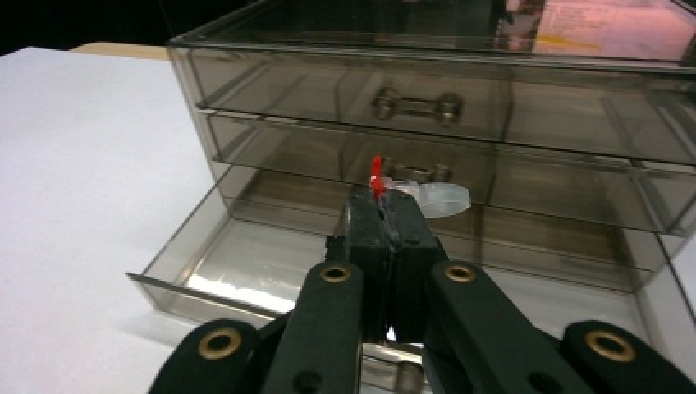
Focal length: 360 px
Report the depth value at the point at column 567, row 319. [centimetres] 16.1 centimetres
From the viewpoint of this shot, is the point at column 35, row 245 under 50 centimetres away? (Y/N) Y
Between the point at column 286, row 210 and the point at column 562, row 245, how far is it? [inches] 6.3 inches
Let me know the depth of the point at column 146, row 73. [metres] 0.420 metres
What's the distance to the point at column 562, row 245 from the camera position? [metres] 0.193 metres
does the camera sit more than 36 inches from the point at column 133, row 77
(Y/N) N
